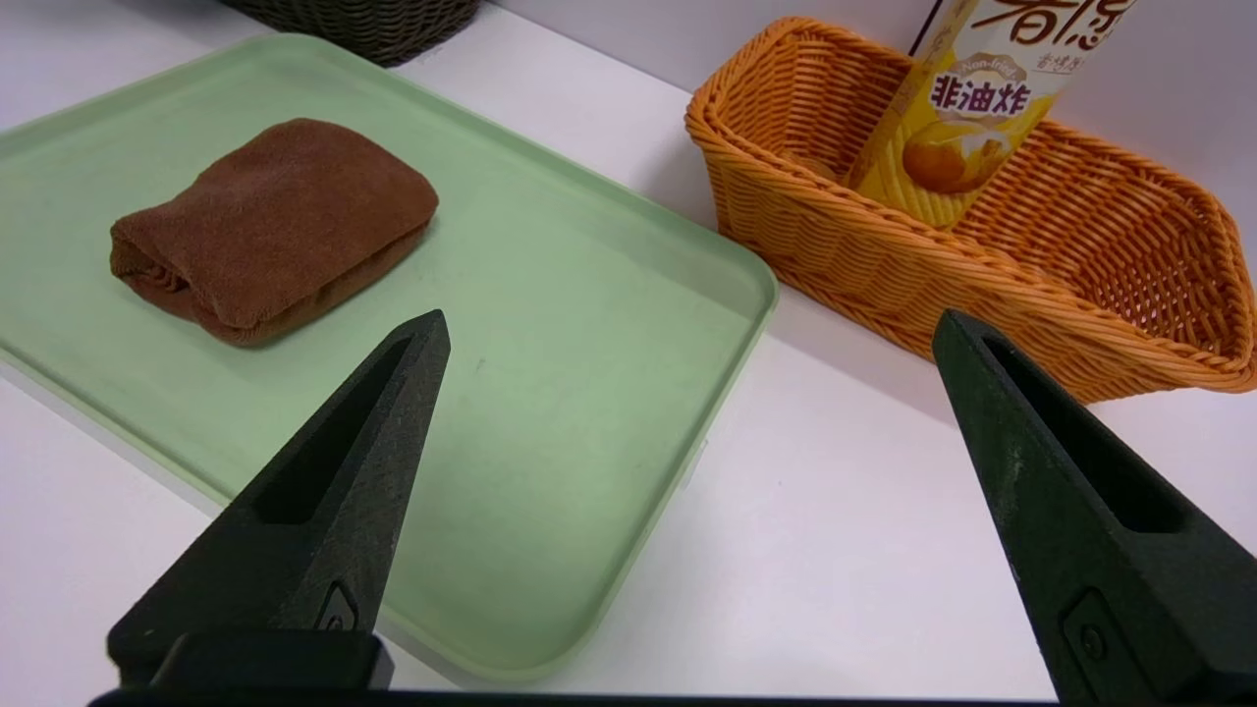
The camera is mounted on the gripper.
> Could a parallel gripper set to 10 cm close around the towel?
Yes.
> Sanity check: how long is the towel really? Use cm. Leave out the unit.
12.7
